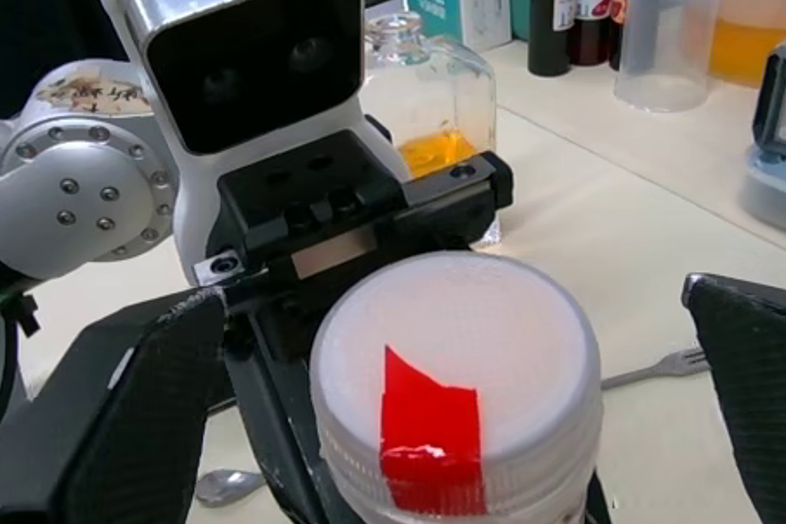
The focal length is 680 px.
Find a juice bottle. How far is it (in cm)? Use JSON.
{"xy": [453, 363], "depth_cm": 8.7}
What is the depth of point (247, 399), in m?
0.137
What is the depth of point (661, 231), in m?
0.419
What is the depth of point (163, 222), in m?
0.236
